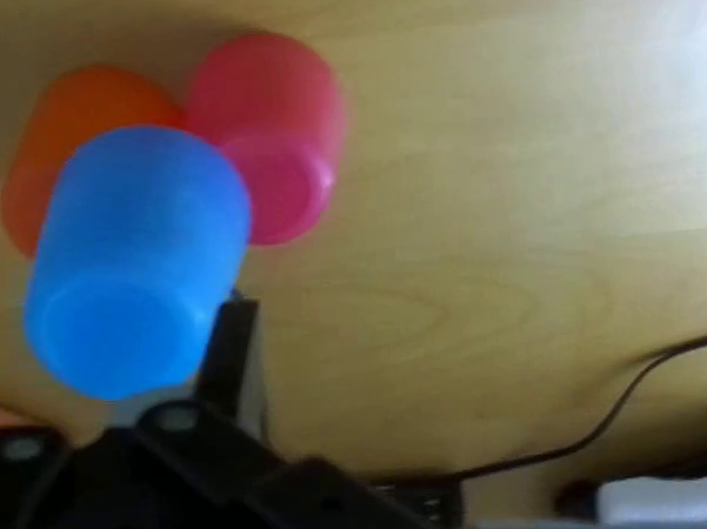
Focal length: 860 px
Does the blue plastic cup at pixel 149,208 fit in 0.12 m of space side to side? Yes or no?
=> yes
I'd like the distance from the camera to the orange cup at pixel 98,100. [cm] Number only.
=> 37.1
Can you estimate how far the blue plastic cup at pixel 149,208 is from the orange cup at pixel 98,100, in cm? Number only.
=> 11.5
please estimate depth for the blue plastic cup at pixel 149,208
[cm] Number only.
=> 27.7
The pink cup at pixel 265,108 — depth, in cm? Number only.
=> 33.5
